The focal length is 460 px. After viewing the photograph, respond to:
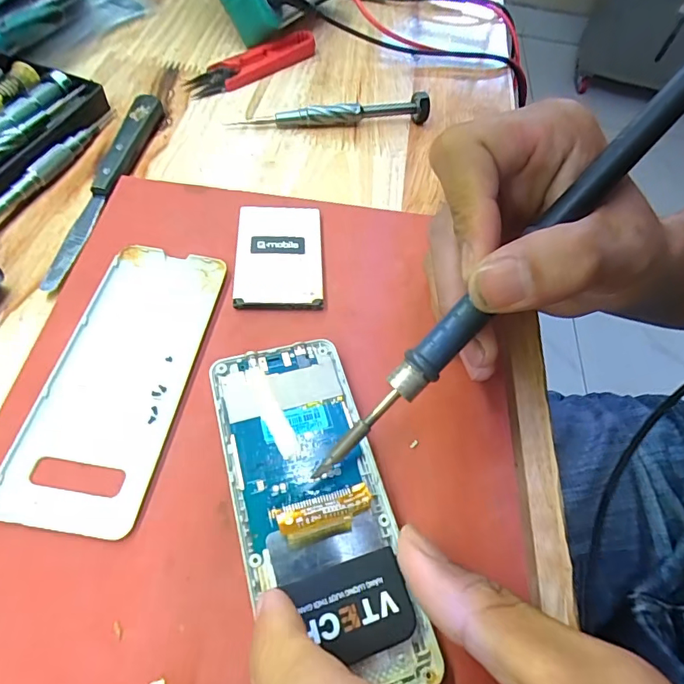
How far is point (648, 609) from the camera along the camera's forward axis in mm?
284

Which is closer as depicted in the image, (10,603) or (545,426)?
(10,603)

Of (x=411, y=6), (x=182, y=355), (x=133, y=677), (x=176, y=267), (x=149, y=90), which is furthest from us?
(x=411, y=6)

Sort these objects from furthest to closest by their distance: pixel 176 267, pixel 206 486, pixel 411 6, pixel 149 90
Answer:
1. pixel 411 6
2. pixel 149 90
3. pixel 176 267
4. pixel 206 486

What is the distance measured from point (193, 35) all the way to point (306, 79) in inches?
3.70

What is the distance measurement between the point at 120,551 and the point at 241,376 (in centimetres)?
7.0

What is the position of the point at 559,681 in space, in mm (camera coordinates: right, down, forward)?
(46, 72, 99)

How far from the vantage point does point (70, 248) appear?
0.717 ft

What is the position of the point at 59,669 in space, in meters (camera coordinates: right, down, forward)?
(-0.081, 0.094, 0.133)

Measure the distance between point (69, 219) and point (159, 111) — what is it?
91 millimetres

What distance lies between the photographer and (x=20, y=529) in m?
0.150

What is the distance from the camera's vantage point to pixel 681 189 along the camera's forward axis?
1981 millimetres

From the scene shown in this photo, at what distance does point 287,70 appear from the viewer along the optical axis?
322mm

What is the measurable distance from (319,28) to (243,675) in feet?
1.294

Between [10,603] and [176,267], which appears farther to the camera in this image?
[176,267]

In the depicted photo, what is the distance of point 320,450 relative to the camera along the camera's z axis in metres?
0.167

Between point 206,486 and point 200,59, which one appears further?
point 200,59

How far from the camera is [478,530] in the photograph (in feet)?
0.538

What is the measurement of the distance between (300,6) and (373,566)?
34.2 centimetres

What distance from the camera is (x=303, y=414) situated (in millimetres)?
174

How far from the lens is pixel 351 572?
0.476 ft

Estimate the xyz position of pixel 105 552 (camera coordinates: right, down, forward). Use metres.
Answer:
(-0.076, 0.068, 0.149)

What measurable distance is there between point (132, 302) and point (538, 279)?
16.2 cm
